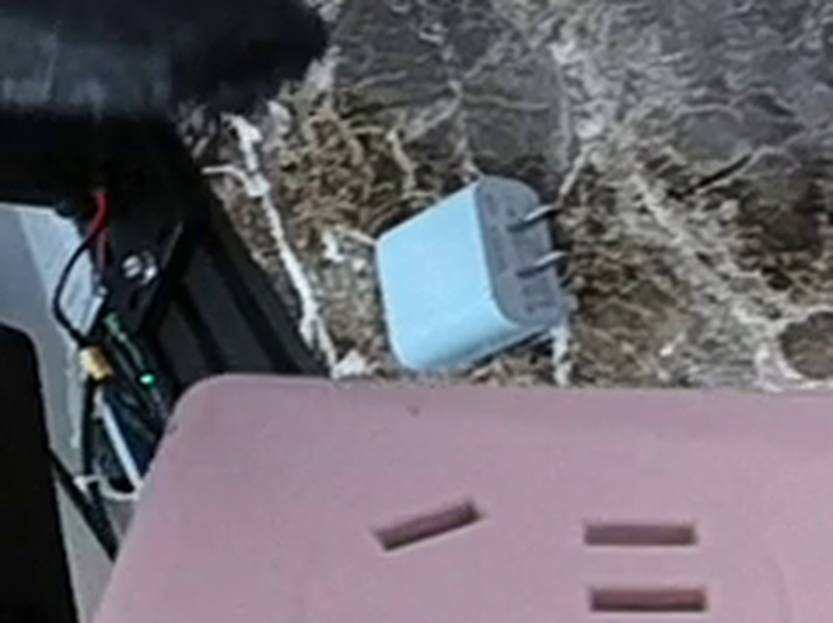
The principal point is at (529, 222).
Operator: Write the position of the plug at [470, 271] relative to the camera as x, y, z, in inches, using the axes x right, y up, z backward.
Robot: -0.6, -0.5, -12.2
